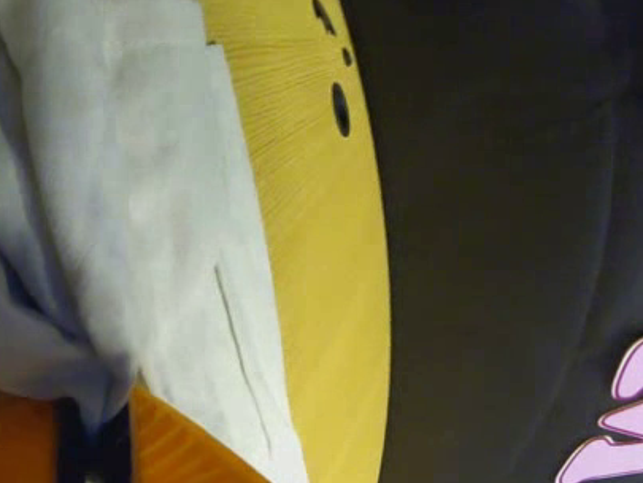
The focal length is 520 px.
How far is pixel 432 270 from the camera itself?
619 mm

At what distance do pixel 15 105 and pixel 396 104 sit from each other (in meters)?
0.51

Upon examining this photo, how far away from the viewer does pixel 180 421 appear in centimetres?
11.7

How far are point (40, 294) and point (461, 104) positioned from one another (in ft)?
1.64

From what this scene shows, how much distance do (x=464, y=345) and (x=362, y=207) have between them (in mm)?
249

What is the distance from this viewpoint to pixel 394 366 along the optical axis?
0.69 meters

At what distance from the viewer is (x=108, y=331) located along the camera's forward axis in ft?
0.39

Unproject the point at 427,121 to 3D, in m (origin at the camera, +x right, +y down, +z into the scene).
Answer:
(0.126, -0.141, 0.550)

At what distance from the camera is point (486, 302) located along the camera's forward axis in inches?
23.16

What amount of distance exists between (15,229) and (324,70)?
38.3cm

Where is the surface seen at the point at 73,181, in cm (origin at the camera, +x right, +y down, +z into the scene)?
(-5.9, -1.6, 11.0)

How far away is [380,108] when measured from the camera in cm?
58.1

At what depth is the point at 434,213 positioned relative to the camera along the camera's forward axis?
0.59 m

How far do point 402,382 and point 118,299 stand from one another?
2.057 feet

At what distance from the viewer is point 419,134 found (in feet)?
1.85

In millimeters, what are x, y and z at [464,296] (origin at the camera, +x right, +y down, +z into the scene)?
(179, 77, 604)

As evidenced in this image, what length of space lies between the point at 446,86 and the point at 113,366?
1.621 feet

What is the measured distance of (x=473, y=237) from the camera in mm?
574
